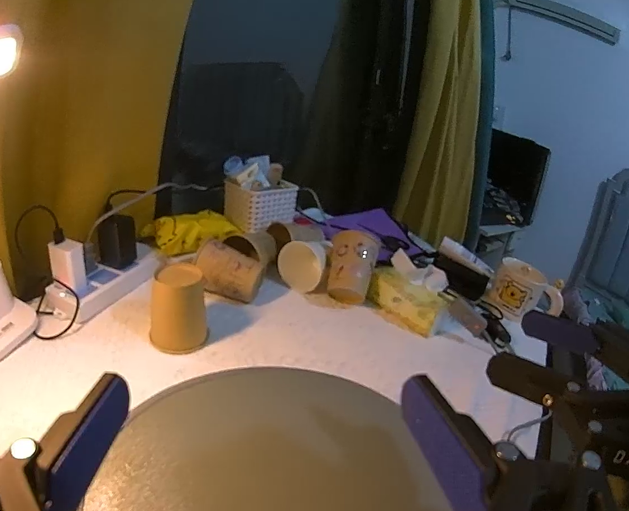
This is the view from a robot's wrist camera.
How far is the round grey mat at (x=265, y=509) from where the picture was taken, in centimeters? 19.4 centimeters
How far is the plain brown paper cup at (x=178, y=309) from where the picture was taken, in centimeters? 31.8 centimeters
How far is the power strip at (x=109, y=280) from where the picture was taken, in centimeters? 37.8 centimeters
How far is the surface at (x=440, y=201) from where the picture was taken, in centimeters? 116.5 centimeters
